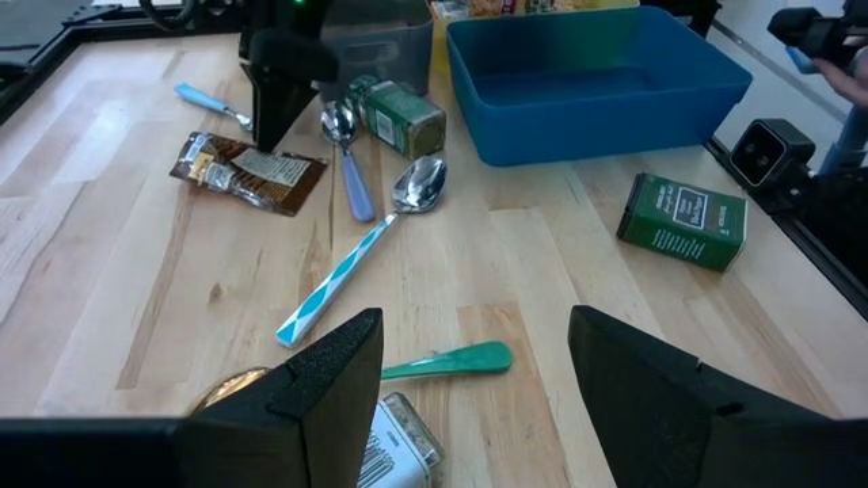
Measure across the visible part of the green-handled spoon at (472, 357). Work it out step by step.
Physical span ≈ 6.5 cm
Edge pixels: (406, 362), (512, 355)
Span in the image = √((512 - 406)² + (362 - 355)²) = 106 px
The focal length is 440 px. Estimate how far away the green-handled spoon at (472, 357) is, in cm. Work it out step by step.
Distance from the camera = focal length × physical span / span in the image = 440 × 6.5 / 106 = 27.0 cm
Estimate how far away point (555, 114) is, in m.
0.363
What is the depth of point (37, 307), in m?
0.308
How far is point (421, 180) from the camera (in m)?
0.369
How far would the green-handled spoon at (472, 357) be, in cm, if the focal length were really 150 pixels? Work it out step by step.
Distance from the camera = focal length × physical span / span in the image = 150 × 6.5 / 106 = 9.2 cm
